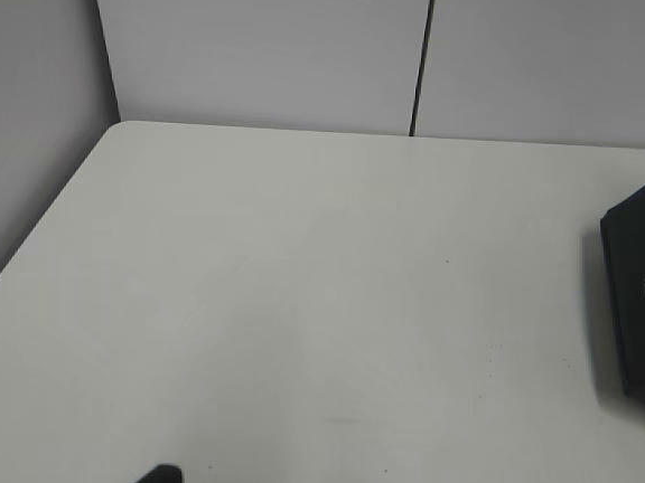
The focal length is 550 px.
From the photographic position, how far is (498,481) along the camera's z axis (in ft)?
1.259

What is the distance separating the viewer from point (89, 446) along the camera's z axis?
0.395m

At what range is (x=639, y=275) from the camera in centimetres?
43.0

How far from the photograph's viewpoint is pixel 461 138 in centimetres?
74.3

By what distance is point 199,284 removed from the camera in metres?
0.518

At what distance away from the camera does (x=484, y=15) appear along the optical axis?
2.075 ft

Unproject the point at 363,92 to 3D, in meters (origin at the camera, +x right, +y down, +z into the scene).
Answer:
(0.053, -0.194, 0.707)

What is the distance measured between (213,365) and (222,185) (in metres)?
0.255

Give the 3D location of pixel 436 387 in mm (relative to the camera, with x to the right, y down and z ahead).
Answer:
(89, 115, 439)

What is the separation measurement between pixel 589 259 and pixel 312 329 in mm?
293

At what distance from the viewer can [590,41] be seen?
648 mm

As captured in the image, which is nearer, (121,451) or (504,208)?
(121,451)

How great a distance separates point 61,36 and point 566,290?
0.612 meters

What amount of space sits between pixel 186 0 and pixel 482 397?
53.6 centimetres

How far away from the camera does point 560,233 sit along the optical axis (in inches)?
23.25

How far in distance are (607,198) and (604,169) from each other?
0.065 metres

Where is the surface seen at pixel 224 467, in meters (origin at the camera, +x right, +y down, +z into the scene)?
(-0.067, 0.154, 0.386)

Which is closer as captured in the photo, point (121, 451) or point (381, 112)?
point (121, 451)

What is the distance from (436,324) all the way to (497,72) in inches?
14.23

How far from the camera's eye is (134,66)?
0.705m

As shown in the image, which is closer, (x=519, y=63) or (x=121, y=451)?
(x=121, y=451)
